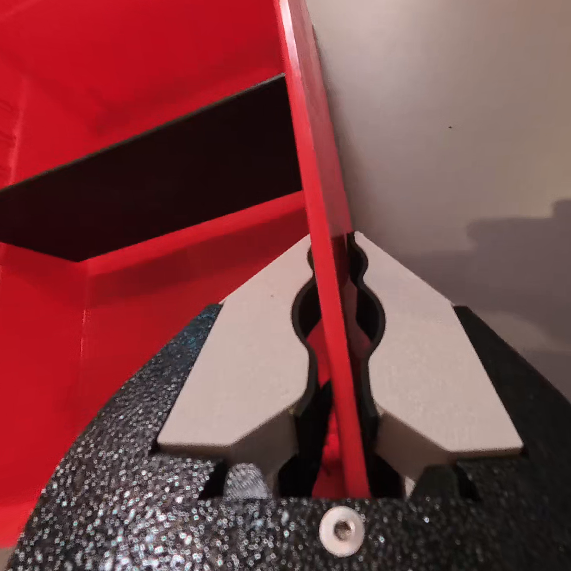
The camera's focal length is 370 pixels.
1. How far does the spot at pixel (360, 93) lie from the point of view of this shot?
21.7cm
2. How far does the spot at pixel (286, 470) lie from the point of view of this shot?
15.2cm
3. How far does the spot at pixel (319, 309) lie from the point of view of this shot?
11.0cm
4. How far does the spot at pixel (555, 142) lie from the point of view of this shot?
16.1cm
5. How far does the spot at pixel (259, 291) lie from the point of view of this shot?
10.2cm
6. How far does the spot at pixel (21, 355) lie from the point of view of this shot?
23.1cm
